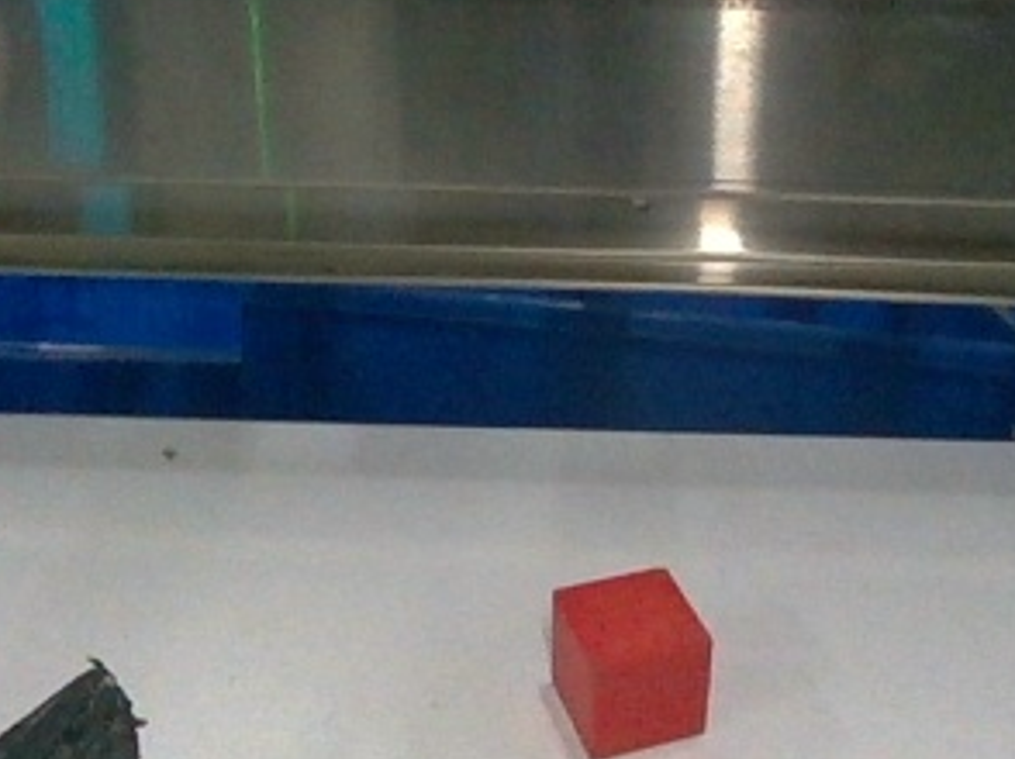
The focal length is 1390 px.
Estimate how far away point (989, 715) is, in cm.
39.8
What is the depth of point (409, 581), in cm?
44.3
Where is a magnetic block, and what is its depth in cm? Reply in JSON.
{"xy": [633, 660], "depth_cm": 36.3}
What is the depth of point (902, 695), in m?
0.404
